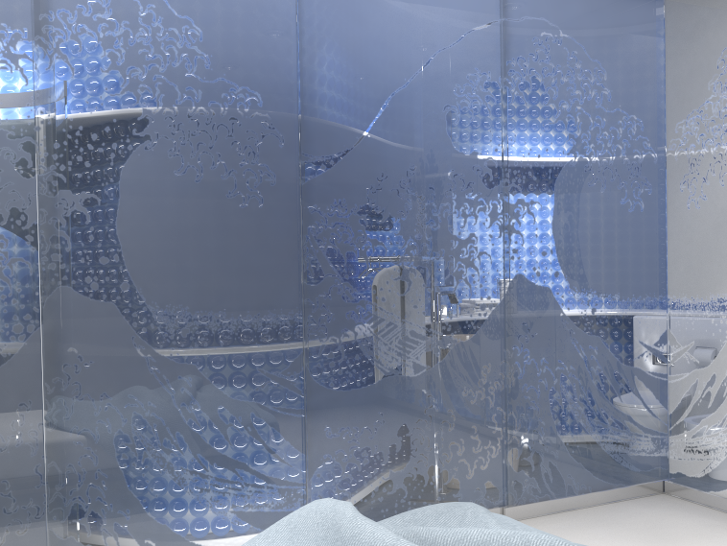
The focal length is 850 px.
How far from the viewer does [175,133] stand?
138 inches

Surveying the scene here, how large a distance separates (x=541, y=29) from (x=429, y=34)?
639 mm

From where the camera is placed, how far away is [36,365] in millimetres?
3283

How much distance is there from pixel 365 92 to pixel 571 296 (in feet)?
4.87

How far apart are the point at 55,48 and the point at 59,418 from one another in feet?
4.68

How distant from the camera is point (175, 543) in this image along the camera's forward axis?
138 inches

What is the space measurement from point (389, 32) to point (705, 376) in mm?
2352

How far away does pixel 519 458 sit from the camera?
4.19 metres

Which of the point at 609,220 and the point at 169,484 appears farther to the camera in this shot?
the point at 609,220

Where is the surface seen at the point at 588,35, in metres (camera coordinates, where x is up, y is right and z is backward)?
(1.22, 1.15, -4.37)

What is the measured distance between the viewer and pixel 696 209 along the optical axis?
4.37m

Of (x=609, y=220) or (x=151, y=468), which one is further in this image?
(x=609, y=220)

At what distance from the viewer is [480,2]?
4.11 meters

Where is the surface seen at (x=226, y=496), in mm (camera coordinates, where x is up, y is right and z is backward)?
(-945, -578, -3587)

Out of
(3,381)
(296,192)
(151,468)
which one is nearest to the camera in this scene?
(3,381)

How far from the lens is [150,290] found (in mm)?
3448

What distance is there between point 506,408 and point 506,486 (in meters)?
0.39

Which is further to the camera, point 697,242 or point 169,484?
point 697,242

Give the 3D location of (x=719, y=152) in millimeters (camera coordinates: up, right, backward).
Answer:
(603, 1778, -4235)

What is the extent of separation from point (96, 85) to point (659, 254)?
9.81 ft

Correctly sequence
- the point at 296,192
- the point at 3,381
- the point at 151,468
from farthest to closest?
the point at 296,192 → the point at 151,468 → the point at 3,381

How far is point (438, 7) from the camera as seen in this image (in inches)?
158

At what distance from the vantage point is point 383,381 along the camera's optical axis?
3.89 meters
